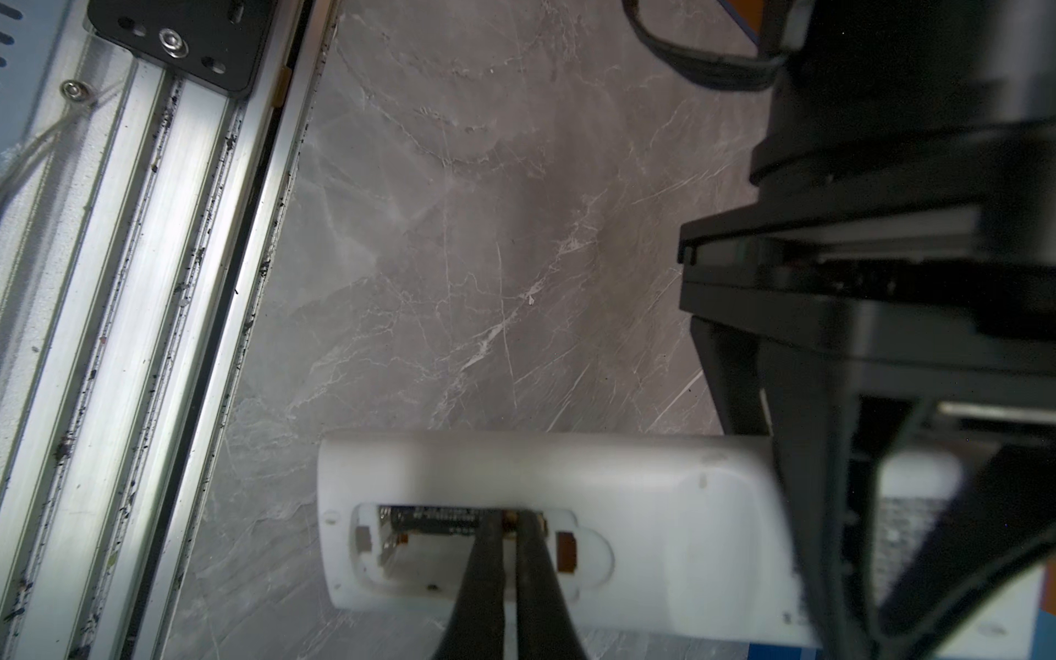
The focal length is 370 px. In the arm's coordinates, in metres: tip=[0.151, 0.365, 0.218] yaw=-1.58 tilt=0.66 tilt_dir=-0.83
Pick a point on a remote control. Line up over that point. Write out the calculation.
Remote control: pixel (628, 502)
Where the gripper would land: (371, 383)
Error right in the picture ≈ 0.016 m
Error up in the picture ≈ 0.013 m (as if seen from straight overhead; perspective puts the point's pixel below the landing spot)
Picture right, in the arm's axes = (cos(yaw), sin(yaw)) = (cos(-1.58), sin(-1.58)) = (-0.009, -1.000)
Picture up, in the arm's axes = (-sin(yaw), cos(yaw)) = (1.000, -0.009)
Move = error right · picture right + error up · picture up = 0.016 · (-0.009, -1.000) + 0.013 · (1.000, -0.009) = (0.013, -0.016) m
Target = tip + move = (0.151, 0.365) + (0.013, -0.016) = (0.164, 0.349) m
Length of the move = √(0.013² + (-0.016)²) = 0.021 m
Lined up to begin with (within 0.02 m)? 0.021 ≥ 0.02, so no
